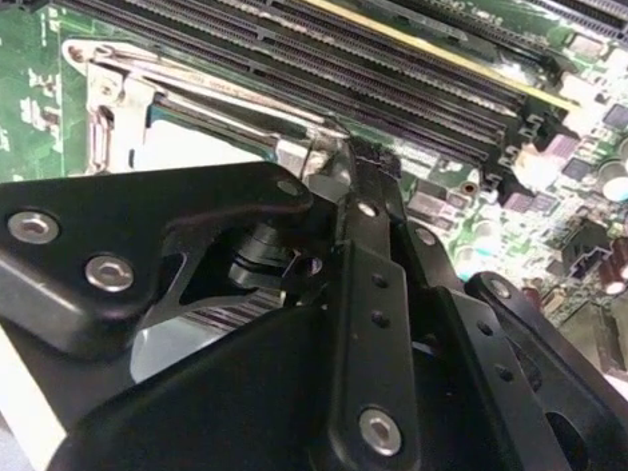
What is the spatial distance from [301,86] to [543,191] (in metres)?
0.078

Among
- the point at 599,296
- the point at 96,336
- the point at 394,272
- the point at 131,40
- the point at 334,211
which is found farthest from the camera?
the point at 599,296

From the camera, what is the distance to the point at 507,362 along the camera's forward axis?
8.7 centimetres

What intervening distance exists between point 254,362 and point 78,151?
14.4 cm

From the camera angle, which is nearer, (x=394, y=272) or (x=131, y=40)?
(x=394, y=272)

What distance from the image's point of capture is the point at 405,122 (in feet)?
0.481

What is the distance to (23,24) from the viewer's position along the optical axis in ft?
0.513

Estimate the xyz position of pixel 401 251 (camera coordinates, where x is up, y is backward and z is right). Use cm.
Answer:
(-0.4, -12.0, 2.0)

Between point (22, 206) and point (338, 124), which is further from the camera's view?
point (338, 124)

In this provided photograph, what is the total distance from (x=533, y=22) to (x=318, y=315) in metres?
0.091

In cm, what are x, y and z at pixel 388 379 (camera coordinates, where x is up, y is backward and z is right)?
(-1.9, -7.2, 1.0)

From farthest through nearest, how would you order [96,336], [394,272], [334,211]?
[334,211]
[394,272]
[96,336]

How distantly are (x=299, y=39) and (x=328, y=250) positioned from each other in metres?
0.063

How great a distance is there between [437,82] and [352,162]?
3.2 centimetres

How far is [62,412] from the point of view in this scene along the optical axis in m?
0.064

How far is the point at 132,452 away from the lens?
5.6 cm

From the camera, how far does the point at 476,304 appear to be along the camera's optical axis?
99 mm

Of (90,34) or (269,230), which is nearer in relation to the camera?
(269,230)

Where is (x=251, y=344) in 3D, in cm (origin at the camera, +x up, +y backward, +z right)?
(-1.5, -7.6, -0.9)

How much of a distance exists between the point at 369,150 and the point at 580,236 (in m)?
0.071

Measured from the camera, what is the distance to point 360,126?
6.18 inches

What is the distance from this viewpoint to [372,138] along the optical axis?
159 millimetres

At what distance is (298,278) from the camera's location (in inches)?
4.36
